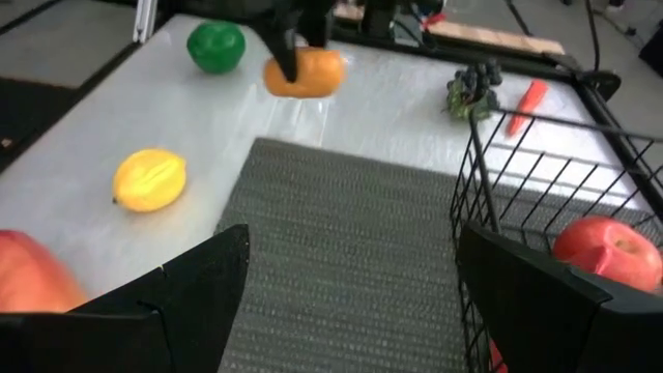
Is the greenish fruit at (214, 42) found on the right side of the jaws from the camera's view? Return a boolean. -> false
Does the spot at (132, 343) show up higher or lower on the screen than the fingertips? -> lower
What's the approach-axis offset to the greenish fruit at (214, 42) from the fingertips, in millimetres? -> about 393 millimetres
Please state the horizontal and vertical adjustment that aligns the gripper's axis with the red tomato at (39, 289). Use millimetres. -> 201 millimetres to the left, then 88 millimetres down
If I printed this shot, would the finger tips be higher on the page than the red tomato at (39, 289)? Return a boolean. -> true
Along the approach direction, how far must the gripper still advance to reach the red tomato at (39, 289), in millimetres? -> about 84 millimetres
